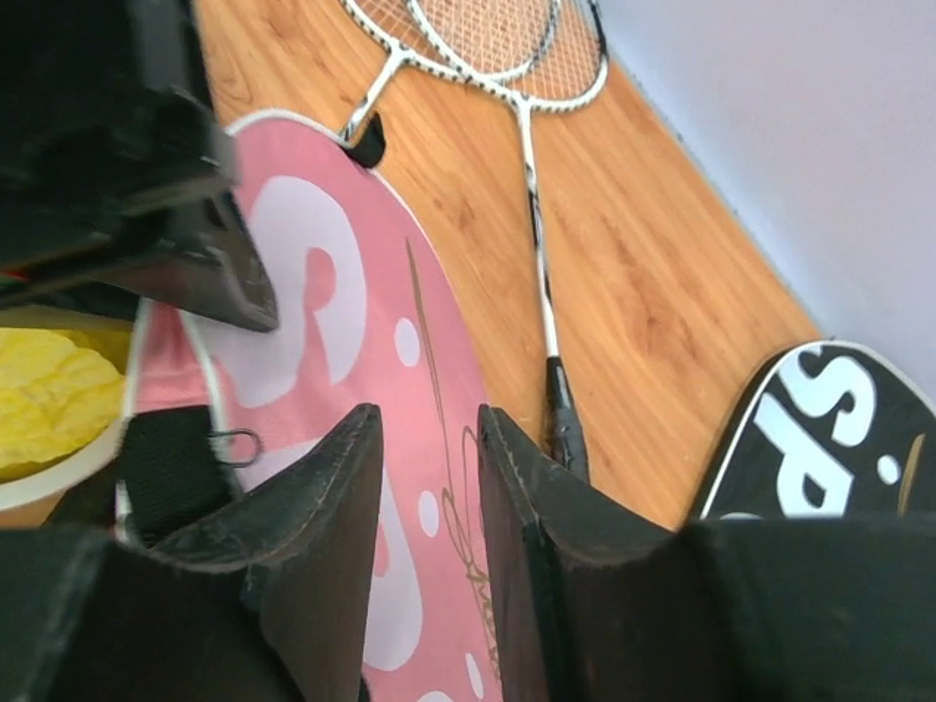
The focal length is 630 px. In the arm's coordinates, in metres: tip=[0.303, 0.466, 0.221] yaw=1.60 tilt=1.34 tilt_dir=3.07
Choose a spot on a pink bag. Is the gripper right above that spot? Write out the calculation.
Pink bag: pixel (324, 231)
Going straight down, the gripper lands at: (279, 538)
Gap right in the image ≈ -0.014 m, after correcting for the viewing angle (in raw pixels, the point is right of the landing spot)
Gap up in the image ≈ 0.092 m
Image right, in the arm's axes = (cos(yaw), sin(yaw)) = (cos(1.60), sin(1.60)) = (-0.029, 1.000)
Image up, in the arm's axes = (-sin(yaw), cos(yaw)) = (-1.000, -0.029)
Move = gap right · image right + gap up · image up = -0.014 · (-0.029, 1.000) + 0.092 · (-1.000, -0.029) = (-0.092, -0.017) m
New position = tip + move = (0.303, 0.466) + (-0.092, -0.017) = (0.211, 0.449) m
Distance to move = √((-0.092)² + (-0.017)²) = 0.094 m
Lined up (within 0.02 m)? 0.094 ≥ 0.02, so no
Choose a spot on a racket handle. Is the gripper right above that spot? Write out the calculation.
Racket handle: pixel (565, 440)
Going straight down, the gripper lands at: (279, 538)
Gap right in the image ≈ 0.156 m
Gap up in the image ≈ 0.060 m
Image right, in the arm's axes = (cos(yaw), sin(yaw)) = (cos(1.60), sin(1.60)) = (-0.029, 1.000)
Image up, in the arm's axes = (-sin(yaw), cos(yaw)) = (-1.000, -0.029)
Move = gap right · image right + gap up · image up = 0.156 · (-0.029, 1.000) + 0.060 · (-1.000, -0.029) = (-0.065, 0.154) m
New position = tip + move = (0.303, 0.466) + (-0.065, 0.154) = (0.238, 0.620) m
Distance to move = √((-0.065)² + 0.154²) = 0.167 m
Lined up (within 0.02 m)? 0.167 ≥ 0.02, so no
